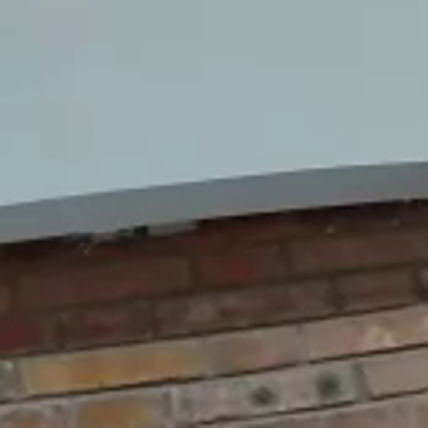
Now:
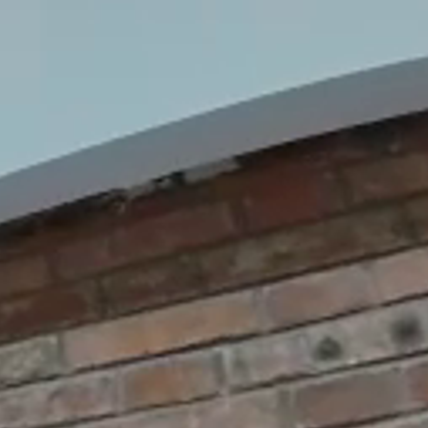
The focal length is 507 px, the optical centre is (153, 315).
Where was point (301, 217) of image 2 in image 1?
[247, 279]
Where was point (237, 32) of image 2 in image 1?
[221, 114]
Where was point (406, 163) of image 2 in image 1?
[338, 244]
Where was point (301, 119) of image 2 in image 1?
[262, 197]
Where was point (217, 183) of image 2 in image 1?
[176, 240]
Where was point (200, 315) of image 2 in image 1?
[152, 356]
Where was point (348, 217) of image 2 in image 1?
[287, 284]
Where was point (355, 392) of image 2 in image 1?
out of view
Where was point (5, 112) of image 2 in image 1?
out of view
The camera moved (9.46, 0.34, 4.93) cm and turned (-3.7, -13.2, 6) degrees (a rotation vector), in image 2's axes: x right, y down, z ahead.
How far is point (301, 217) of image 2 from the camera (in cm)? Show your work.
Same point in image 1: (247, 279)
Lens distortion: too large to triangulate
Depth ~ 56.8 cm
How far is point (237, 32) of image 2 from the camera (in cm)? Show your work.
Same point in image 1: (221, 114)
Lens distortion: too large to triangulate
Depth ~ 48.1 cm
